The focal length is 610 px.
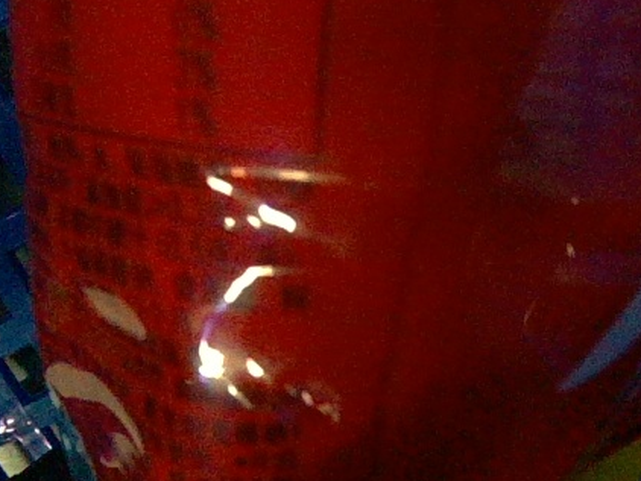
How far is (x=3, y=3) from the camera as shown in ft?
0.302

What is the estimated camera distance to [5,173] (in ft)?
0.322

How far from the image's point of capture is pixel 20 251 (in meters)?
0.101

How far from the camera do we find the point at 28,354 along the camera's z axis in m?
0.104

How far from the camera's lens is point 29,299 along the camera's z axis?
10.2 cm
